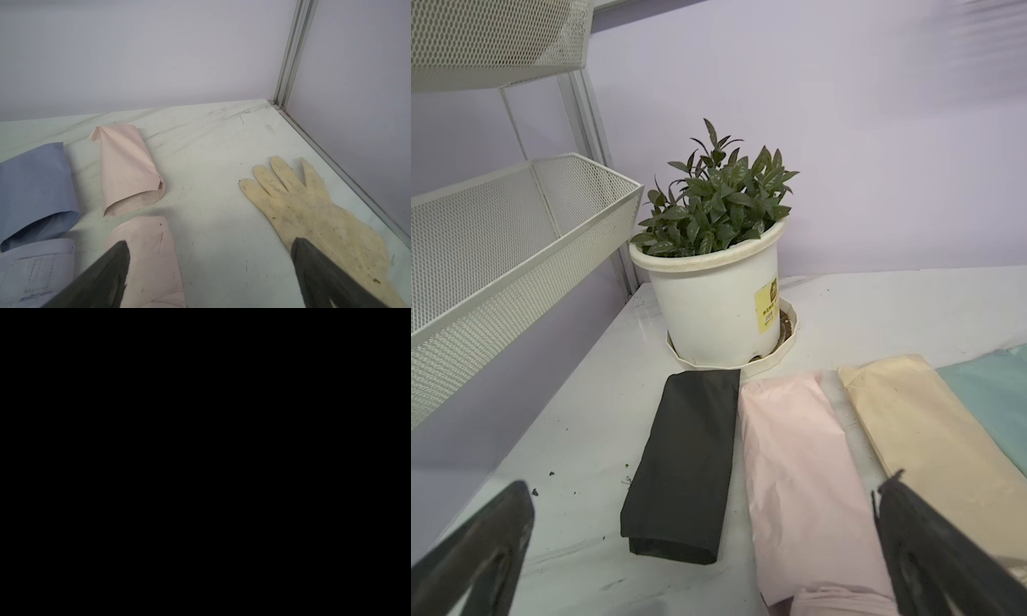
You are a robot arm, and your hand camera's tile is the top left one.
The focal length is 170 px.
Lateral offset, tool tip to the pink sleeve @ (126, 171), in centimeters? Round it.
left by 12
